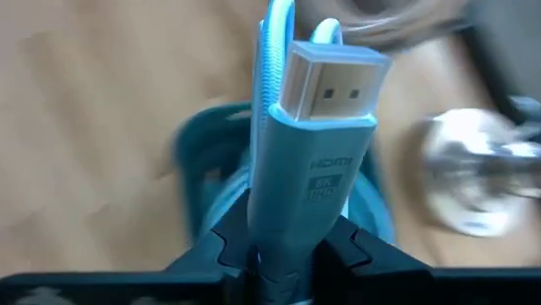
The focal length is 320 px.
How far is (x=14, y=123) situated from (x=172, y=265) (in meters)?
0.269

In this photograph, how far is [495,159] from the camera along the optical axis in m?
0.289

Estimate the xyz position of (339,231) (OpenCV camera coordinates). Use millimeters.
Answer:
(16, 19, 78)

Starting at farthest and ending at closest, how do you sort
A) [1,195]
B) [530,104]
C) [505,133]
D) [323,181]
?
[530,104]
[505,133]
[1,195]
[323,181]

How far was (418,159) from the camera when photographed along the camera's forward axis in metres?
0.317

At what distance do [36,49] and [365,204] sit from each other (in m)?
0.291

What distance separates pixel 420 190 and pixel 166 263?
0.243 meters

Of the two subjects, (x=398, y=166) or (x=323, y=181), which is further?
(x=398, y=166)

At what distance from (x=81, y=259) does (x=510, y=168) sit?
1.175ft

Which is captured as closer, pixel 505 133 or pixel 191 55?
pixel 191 55

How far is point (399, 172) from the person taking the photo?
33.8 centimetres

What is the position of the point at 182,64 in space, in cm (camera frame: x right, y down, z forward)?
(-8.0, -7.9, 29.0)

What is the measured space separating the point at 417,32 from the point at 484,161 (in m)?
0.130

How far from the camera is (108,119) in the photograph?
0.877 feet

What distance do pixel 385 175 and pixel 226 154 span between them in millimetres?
165

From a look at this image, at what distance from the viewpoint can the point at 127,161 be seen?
0.268 m

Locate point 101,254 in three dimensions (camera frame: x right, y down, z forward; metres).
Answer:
(-0.139, 0.084, 0.256)

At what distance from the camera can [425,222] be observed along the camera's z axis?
1.104 feet

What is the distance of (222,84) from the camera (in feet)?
0.978

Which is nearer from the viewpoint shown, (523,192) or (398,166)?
(523,192)

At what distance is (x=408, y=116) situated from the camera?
1.143 ft

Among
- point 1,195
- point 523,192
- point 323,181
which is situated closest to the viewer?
point 323,181

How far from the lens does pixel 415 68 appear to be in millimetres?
357
